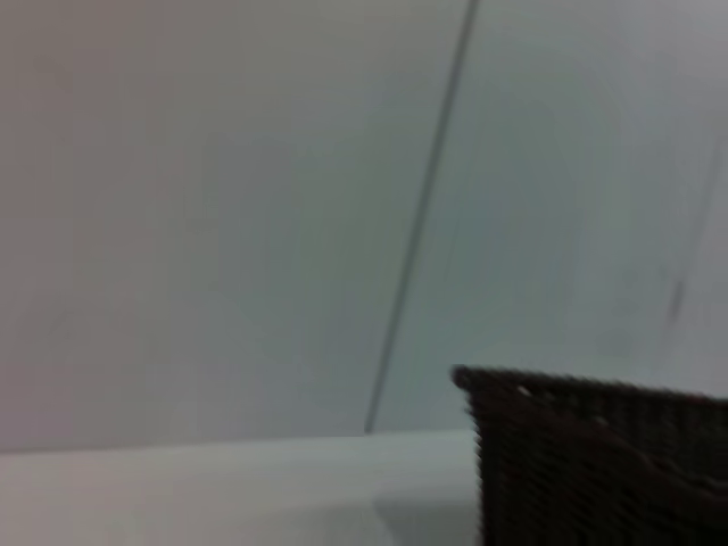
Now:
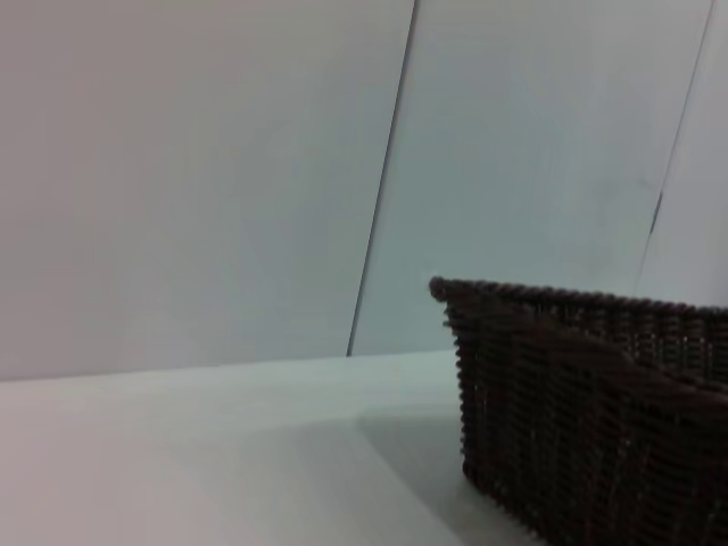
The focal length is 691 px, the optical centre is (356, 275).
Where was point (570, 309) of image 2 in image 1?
[591, 400]
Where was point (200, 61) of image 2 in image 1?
[241, 150]
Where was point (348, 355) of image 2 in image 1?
[368, 431]
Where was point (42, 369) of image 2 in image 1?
[71, 437]
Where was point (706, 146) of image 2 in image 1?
[727, 235]
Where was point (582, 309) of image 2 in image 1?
[603, 400]
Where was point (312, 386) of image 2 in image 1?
[331, 463]
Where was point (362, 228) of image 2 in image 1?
[386, 307]
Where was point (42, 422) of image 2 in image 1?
[69, 492]
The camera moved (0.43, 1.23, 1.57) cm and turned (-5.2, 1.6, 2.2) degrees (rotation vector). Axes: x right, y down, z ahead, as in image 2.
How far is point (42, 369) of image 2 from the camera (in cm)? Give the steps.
Match in image 1: (71, 437)
Lens distortion: small
With the camera's turn undone = (71, 437) rotated by (5.2, -1.6, -2.2) degrees = (59, 385)
Parallax in x = 59 - 42 = 17 px
Pixels from centre = 59 - 356 = -297 px
Depth = (focal length * move right - pixels from centre * move ahead) / parallax = (691 * 0.43 - (-297) * 1.57) / 17 = (297.13 - (-466.29)) / 17 = 763.42 / 17 = 44.9 cm
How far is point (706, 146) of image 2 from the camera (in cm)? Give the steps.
Match in image 1: (727, 235)
Lens distortion: small
With the camera's turn undone = (727, 235) rotated by (5.2, -1.6, -2.2) degrees = (703, 159)
Parallax in y = 159 - 146 = 13 px
Pixels from centre = 159 - 275 = -116 px
Depth = (focal length * move down - pixels from centre * move ahead) / parallax = (691 * 1.23 - (-116) * 1.57) / 13 = (849.93 - (-182.12)) / 13 = 1032.05 / 13 = 79.4 cm
